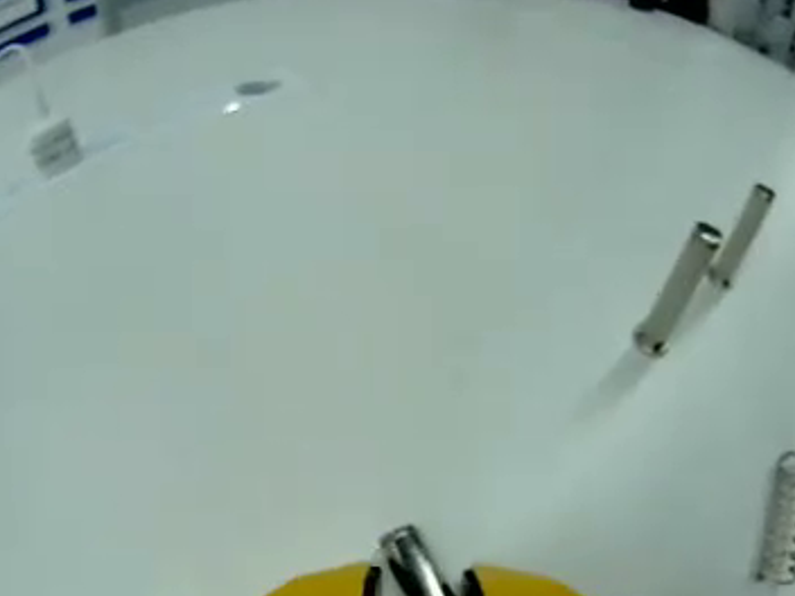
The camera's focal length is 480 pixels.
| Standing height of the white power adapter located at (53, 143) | 0.039 metres |
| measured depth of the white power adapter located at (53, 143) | 0.232 metres |
